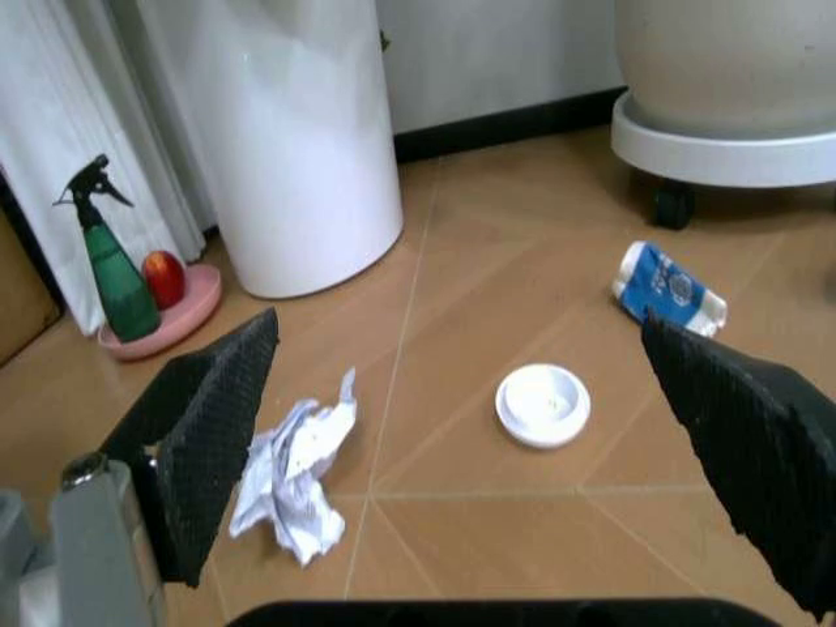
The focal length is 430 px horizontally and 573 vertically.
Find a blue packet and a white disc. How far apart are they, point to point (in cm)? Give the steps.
Blue packet: at (669, 290), depth ≈ 49.8 cm
White disc: at (542, 402), depth ≈ 46.5 cm
Gap in the image plane ≈ 18.8 cm
Depth gap = 49.8 - 46.5 = 3.3 cm
Straight-line distance = √(gap in the image plane² + depth gap²) = √(18.8² + 3.3²) = 19.1 cm
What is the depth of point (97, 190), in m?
0.698
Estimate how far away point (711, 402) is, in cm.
9.2
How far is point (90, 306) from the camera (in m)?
0.802
